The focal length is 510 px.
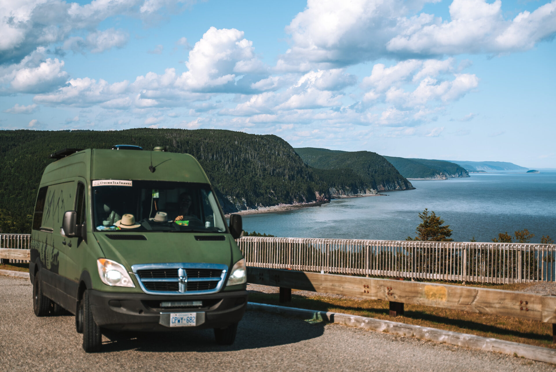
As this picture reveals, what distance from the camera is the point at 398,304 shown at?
28.5ft

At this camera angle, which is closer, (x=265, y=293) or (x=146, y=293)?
(x=146, y=293)

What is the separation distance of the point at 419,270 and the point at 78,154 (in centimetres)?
1675

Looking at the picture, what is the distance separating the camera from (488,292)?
7156 millimetres

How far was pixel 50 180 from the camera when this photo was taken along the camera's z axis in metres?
9.60

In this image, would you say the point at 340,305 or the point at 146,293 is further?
the point at 340,305

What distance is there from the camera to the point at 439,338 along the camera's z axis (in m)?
6.98

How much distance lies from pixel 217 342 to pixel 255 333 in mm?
966

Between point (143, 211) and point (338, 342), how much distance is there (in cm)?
328

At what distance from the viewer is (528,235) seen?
128 feet

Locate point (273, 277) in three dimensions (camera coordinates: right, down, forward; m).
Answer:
(-0.08, 1.80, 10.04)

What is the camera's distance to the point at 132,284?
19.6ft

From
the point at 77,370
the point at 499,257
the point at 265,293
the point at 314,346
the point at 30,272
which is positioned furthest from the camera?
the point at 499,257

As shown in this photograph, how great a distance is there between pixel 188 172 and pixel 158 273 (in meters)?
2.01

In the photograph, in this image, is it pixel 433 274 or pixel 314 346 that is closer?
pixel 314 346

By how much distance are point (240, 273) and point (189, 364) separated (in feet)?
4.11

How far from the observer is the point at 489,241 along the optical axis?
216 ft

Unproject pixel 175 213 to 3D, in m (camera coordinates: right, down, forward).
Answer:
(-1.46, 0.39, 7.25)

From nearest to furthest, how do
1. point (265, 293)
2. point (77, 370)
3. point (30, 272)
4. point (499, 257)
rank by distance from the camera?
point (77, 370)
point (30, 272)
point (265, 293)
point (499, 257)

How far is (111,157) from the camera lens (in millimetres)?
7418

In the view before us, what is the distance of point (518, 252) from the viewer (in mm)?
18531

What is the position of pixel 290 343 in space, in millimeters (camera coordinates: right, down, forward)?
(172, 2189, 7094)

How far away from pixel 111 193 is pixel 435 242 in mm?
15749
